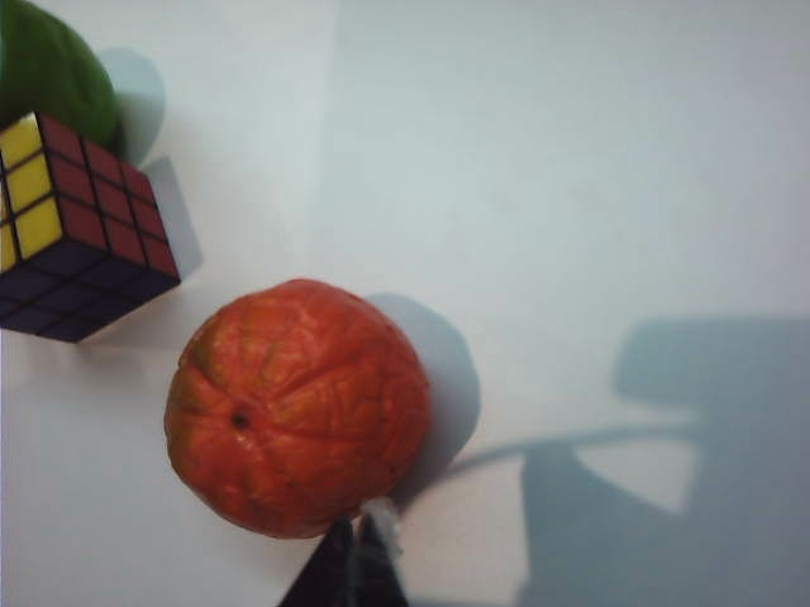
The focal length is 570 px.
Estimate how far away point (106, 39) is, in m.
0.293
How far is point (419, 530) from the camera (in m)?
0.191
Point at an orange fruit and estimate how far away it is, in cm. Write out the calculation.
Pixel: (296, 420)
Endpoints: (210, 505), (380, 311)
Apparent size = sqrt((380 - 210)**2 + (505 - 311)**2) = 258 px
Real size ~ 6.7 cm
Distance = focal length * real size / apparent size = 570 * 6.7 / 258 = 14.8 cm
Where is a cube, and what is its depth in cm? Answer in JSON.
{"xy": [85, 252], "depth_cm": 20.1}
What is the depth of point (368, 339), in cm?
15.3
